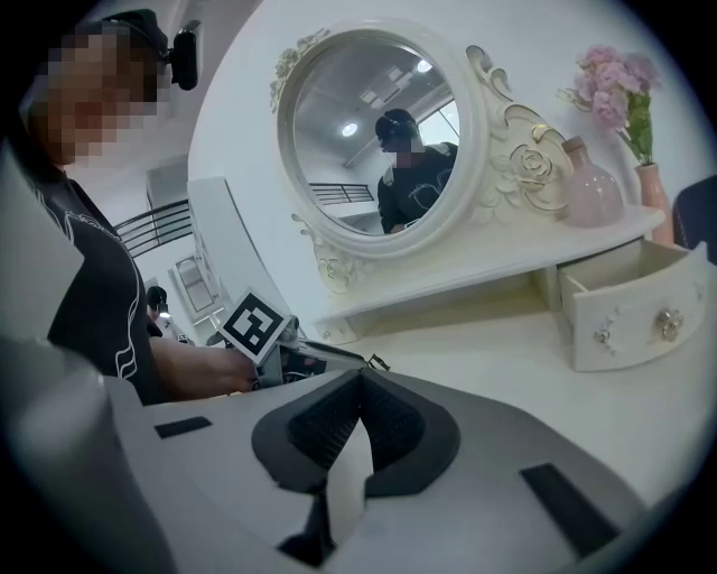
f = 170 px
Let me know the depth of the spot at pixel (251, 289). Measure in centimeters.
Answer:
17.6 cm.
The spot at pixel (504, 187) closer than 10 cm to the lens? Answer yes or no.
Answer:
No.
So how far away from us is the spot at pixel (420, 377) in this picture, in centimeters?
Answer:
21.0 cm.
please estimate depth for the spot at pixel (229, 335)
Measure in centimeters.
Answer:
15.5 cm.
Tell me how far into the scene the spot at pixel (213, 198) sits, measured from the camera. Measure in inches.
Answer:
30.1 in.
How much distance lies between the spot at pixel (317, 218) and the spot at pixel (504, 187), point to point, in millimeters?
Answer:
444 mm.
